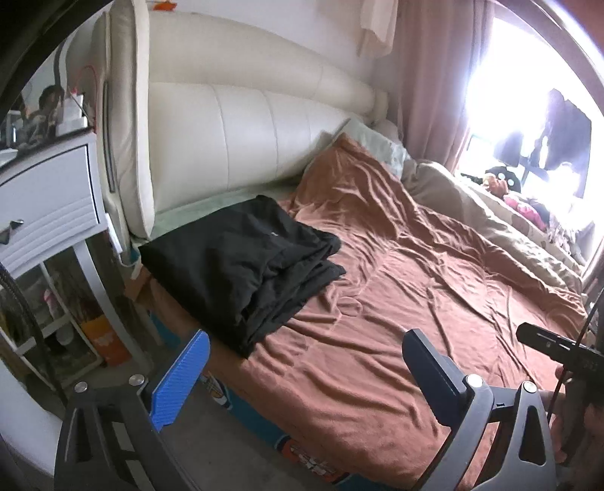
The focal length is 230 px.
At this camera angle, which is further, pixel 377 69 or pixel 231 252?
pixel 377 69

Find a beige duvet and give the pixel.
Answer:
(502,227)

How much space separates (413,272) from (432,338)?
24.2 cm

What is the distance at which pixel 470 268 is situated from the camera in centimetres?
72.8

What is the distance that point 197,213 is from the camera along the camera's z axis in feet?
1.971

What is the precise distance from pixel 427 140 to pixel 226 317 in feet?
5.785

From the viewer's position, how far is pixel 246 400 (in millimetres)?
297

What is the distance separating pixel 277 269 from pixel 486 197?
1.818 metres

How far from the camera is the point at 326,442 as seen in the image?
232 mm

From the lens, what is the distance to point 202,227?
38.5 cm

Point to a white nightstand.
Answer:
[45, 204]

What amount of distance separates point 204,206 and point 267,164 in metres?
0.273

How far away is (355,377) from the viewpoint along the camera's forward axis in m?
0.317

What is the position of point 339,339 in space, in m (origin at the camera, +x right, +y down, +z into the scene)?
(0.060, 0.131, 0.370)

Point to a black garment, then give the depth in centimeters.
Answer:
(249,264), 31.8 centimeters

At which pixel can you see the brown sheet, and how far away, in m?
[415, 310], 0.484 m

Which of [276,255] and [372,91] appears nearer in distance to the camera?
[276,255]

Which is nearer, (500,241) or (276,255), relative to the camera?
(276,255)

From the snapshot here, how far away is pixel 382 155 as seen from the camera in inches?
40.37

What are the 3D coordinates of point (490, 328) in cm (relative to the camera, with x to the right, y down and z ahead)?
(53.0, 19.0, 47.6)

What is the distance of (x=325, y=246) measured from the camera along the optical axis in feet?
1.355

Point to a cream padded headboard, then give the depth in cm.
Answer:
(245, 136), 63.3 cm
